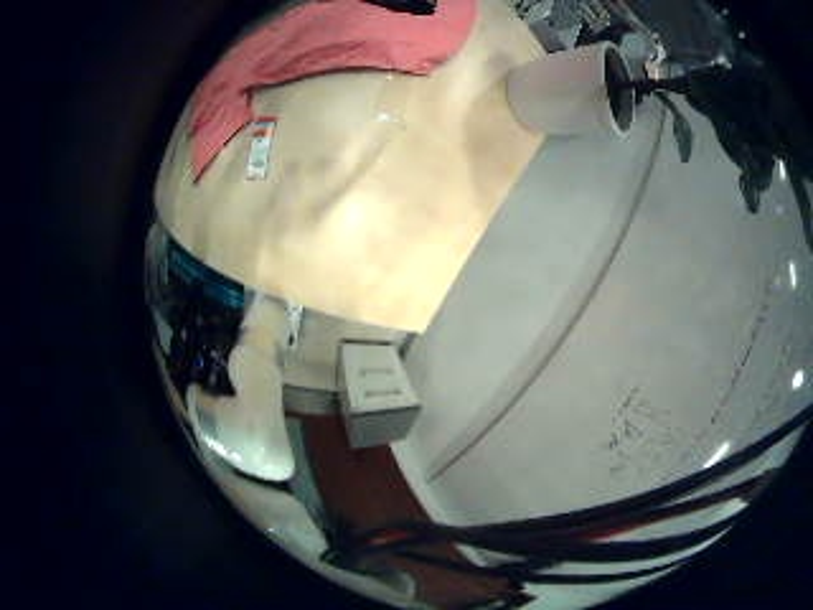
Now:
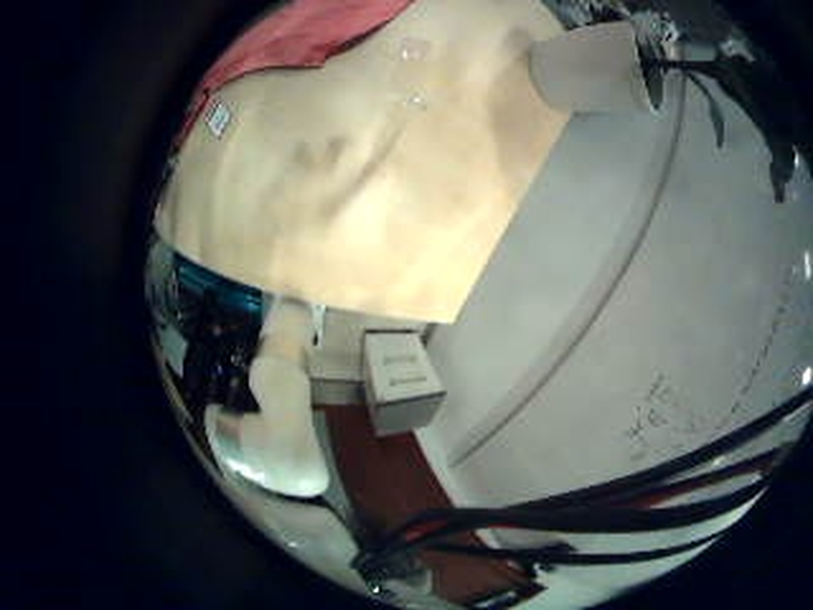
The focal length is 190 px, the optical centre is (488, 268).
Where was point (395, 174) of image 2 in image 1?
[374, 188]
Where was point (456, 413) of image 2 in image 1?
[432, 428]
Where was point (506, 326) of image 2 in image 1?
[483, 340]
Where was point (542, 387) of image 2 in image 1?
[518, 401]
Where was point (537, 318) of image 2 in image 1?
[513, 332]
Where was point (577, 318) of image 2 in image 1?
[552, 332]
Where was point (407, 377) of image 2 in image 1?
[382, 389]
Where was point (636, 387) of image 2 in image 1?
[611, 399]
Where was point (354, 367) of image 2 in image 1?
[331, 377]
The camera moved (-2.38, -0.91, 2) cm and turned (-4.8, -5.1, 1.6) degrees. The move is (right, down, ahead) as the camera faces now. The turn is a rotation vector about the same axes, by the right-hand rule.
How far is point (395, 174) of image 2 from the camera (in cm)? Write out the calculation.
Match in image 1: (374, 188)
Lens distortion: too large to triangulate
Depth by eye ≈ 24.2 cm
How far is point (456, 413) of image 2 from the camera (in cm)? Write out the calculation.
Match in image 1: (432, 428)
Lens distortion: too large to triangulate
Depth by eye ≈ 95.2 cm
